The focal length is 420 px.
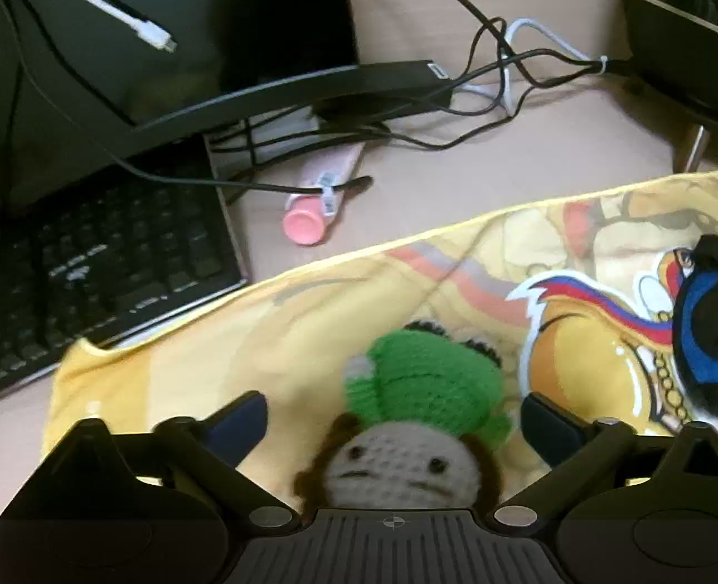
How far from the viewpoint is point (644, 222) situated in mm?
244

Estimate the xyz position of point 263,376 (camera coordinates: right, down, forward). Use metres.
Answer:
(-0.049, 0.043, 0.209)

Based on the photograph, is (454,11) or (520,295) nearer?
(520,295)

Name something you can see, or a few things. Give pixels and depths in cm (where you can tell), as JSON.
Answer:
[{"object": "yellow printed cloth", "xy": [291, 328], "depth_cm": 22.5}, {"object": "black keyboard", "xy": [86, 272], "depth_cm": 23.3}, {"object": "green hat", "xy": [420, 416]}]

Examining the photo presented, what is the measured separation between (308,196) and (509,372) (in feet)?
0.512

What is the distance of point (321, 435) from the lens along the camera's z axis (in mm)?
184

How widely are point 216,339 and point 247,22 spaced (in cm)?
17.7

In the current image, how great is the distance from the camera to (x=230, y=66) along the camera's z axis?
20.1 centimetres

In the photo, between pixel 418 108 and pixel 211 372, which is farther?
pixel 418 108

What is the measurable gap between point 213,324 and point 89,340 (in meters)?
0.083

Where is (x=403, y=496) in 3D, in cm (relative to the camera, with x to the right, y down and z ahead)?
(1.1, 5.7, 10.5)

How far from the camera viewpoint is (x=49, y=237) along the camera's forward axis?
9.42 inches

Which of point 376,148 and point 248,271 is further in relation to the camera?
point 376,148

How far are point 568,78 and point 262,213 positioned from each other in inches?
12.62

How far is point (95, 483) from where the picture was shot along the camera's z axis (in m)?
0.062

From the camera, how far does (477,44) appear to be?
14.53 inches

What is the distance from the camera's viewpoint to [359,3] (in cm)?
31.7

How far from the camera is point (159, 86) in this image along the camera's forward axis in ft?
0.643
